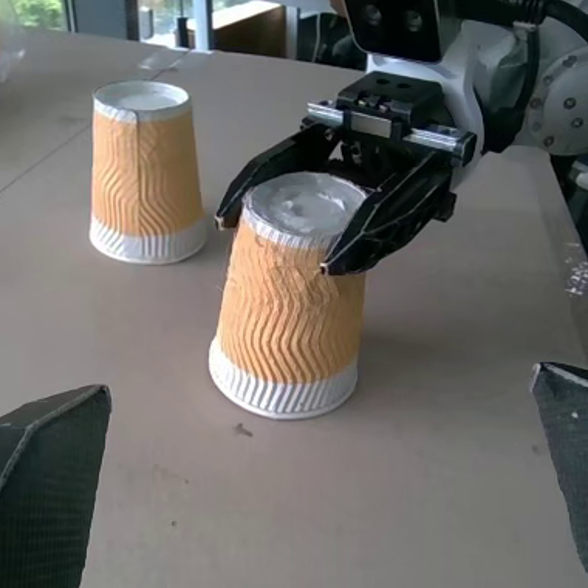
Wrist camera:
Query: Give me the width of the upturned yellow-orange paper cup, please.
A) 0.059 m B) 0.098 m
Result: A
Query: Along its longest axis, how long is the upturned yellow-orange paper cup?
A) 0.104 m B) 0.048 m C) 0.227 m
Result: A
